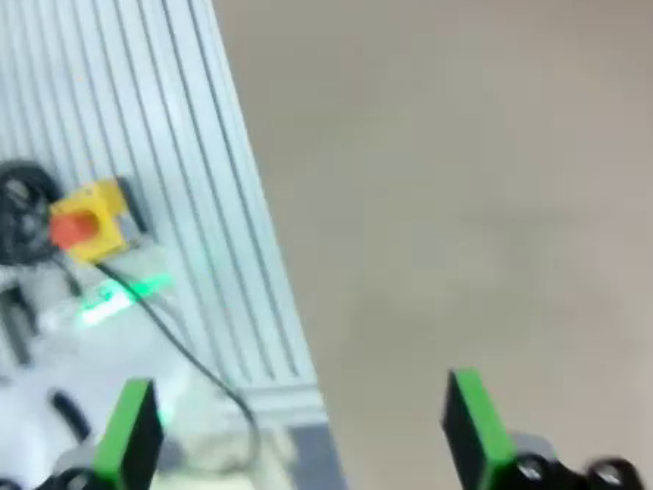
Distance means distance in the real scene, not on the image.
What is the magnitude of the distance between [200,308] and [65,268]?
0.602 feet

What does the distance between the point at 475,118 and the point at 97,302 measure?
17.79 inches

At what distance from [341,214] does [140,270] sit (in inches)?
11.91

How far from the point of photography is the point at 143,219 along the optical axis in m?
0.59

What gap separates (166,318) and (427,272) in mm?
345

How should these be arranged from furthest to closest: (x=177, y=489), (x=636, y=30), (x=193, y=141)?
(x=177, y=489)
(x=193, y=141)
(x=636, y=30)

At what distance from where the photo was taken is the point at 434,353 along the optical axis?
400 mm

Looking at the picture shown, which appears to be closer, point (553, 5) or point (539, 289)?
point (553, 5)

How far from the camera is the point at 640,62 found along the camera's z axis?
1.025ft

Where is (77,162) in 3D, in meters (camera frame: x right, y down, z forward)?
(-0.303, -0.100, 0.595)

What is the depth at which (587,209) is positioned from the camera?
0.35 metres

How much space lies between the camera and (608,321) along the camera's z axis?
361 millimetres

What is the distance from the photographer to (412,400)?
414mm

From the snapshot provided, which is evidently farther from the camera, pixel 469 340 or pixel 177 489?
pixel 177 489

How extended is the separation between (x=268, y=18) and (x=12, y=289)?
521mm

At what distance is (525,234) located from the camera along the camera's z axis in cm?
36.3

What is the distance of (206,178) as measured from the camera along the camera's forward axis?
55.6 centimetres

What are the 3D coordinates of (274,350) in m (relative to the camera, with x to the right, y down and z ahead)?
(-0.058, 0.119, 0.588)

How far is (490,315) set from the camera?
38.3 centimetres

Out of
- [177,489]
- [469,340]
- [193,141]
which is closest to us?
[469,340]

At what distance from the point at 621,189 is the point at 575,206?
0.121 ft

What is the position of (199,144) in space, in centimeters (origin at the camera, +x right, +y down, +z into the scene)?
(-13.5, -10.6, 54.9)

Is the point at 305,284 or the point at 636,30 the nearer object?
the point at 636,30
